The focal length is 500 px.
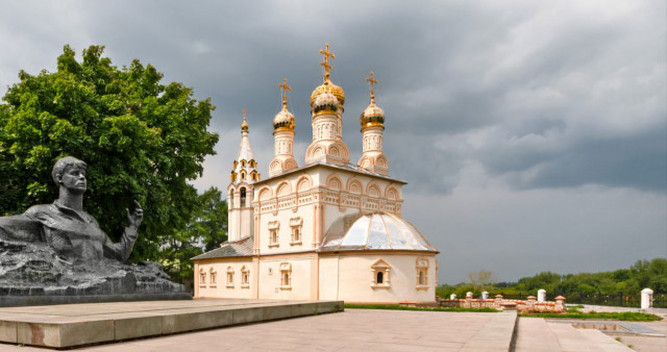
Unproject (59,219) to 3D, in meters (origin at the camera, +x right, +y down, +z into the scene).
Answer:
(-5.82, 0.92, 10.57)

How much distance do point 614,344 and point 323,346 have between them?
212 inches

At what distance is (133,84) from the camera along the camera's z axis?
53.8ft

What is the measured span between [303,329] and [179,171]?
10.4 m

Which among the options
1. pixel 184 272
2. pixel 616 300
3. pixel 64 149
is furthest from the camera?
pixel 184 272

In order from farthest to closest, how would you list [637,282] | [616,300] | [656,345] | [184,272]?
[637,282] → [184,272] → [616,300] → [656,345]

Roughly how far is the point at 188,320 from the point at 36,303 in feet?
12.3

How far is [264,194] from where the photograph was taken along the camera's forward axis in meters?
30.3

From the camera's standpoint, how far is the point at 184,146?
16.3m

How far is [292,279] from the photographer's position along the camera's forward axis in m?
26.9

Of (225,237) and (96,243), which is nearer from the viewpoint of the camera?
(96,243)

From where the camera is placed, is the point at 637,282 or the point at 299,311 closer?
the point at 299,311

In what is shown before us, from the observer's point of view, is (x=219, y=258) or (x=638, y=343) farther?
(x=219, y=258)

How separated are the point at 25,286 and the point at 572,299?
30.2 metres

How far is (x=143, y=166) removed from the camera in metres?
14.1

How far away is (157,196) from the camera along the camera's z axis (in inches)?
586

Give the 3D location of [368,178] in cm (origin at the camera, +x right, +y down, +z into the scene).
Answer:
(201, 15, 2867)

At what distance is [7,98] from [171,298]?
8.36m

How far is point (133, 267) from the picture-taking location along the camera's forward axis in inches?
465

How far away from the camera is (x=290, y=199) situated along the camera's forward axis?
28328 mm

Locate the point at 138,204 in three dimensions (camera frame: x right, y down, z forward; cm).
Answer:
(-488, 72, 1240)

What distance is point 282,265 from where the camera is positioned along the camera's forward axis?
2769 centimetres

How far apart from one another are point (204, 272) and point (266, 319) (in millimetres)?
25788
